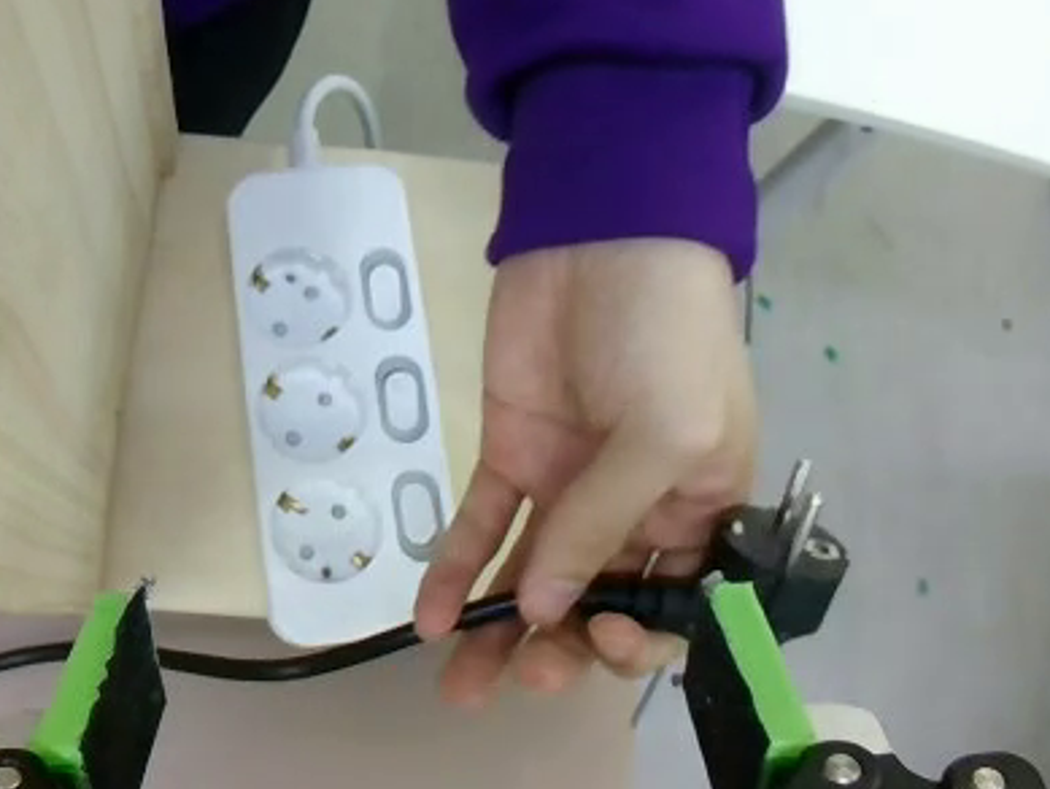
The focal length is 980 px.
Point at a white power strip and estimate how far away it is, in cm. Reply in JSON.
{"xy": [352, 479], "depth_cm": 33.8}
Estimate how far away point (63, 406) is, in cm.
27.2
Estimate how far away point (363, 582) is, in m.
0.33
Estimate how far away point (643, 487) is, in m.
0.24
